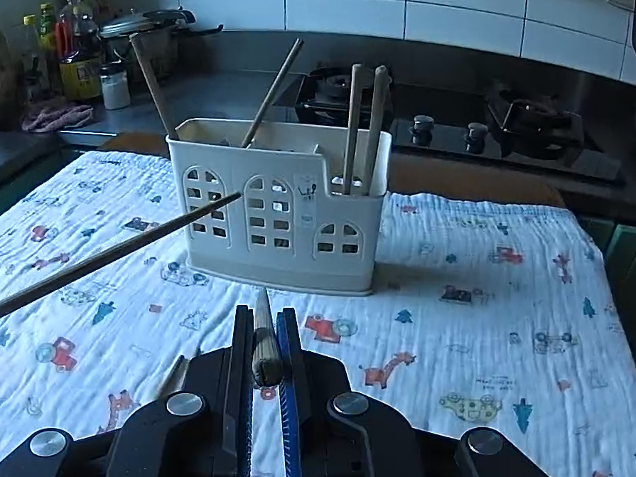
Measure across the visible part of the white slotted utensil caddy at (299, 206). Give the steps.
Real size ≈ 18.3 cm
Opposite edges: (179, 196), (380, 214)
Size in pixels = √((380 - 179)² + (214 - 196)²) = 202 px
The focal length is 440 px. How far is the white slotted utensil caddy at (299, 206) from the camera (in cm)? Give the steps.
Distance from the camera = focal length · real size / size in pixels = 440 · 18.3 / 202 = 39.9 cm
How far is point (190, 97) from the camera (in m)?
1.011
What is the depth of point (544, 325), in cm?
34.7
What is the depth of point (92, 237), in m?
0.501
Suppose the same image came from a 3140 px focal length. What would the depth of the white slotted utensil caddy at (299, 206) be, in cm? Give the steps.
Distance from the camera = focal length · real size / size in pixels = 3140 · 18.3 / 202 = 284.5 cm
